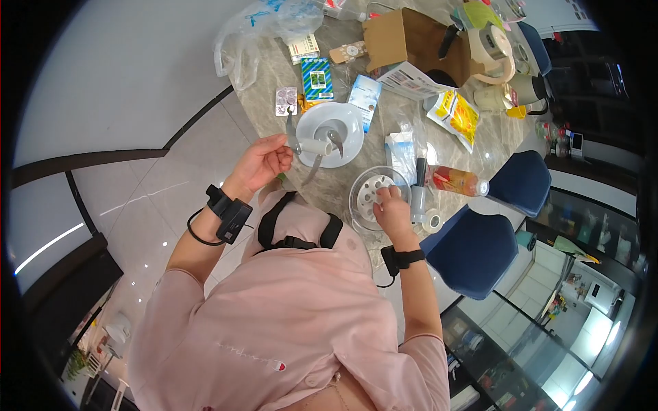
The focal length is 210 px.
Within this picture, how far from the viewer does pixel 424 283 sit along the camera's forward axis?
0.378m

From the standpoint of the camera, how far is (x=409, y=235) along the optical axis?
42.6cm

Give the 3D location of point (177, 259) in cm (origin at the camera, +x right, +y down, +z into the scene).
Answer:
(-26.2, 8.1, 28.0)

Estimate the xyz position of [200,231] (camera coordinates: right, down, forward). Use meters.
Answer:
(-0.220, 0.033, 0.302)

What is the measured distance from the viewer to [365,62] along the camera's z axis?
0.466 m

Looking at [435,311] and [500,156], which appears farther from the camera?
[500,156]

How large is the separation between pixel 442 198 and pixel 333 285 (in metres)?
0.525

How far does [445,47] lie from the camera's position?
31.5cm

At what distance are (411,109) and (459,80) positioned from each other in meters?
0.188

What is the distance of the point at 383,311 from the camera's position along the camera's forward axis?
0.268 m

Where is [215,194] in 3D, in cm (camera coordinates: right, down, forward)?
(-19.5, -2.8, 31.8)

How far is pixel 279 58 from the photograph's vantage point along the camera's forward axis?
420 mm

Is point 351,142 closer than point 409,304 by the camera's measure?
No

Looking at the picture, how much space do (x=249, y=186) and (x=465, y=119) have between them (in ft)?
2.016

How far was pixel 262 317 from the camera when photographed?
19.9 centimetres

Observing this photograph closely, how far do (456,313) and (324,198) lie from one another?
2266 mm

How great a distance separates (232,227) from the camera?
29.5 cm

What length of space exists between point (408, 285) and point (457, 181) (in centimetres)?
31.1

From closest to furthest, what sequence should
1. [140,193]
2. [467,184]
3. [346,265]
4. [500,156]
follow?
[346,265]
[467,184]
[500,156]
[140,193]

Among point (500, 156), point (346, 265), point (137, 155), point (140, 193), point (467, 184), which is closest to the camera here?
point (346, 265)

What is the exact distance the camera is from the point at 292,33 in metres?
0.356

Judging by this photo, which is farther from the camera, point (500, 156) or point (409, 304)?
point (500, 156)

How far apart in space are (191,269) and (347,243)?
0.293 m
